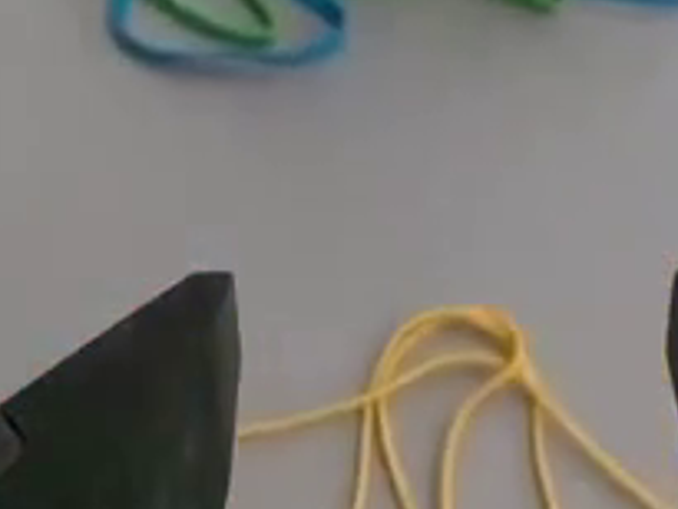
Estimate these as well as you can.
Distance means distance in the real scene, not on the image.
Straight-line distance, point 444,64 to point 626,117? ~2.1 in
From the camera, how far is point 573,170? ~11.2 in
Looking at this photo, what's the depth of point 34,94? ~10.7 in
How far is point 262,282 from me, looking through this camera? ~10.2 in
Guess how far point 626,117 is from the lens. ~11.6 in
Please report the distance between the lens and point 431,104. ~11.3 in
